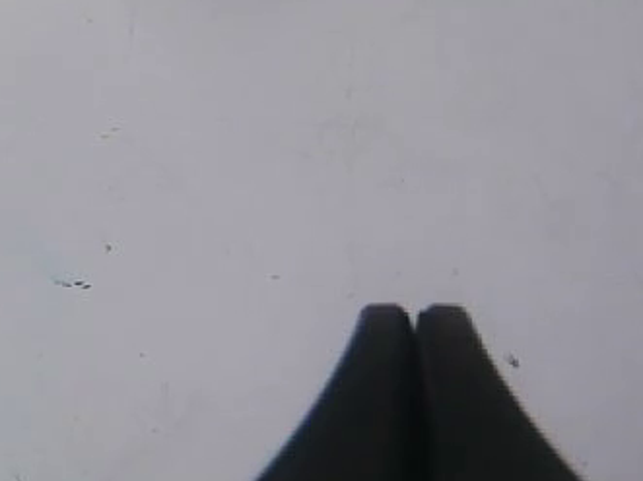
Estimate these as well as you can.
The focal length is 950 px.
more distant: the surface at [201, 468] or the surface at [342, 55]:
The surface at [342, 55]
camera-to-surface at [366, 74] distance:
0.366m
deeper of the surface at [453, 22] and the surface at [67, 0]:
The surface at [67, 0]
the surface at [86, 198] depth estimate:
0.358m
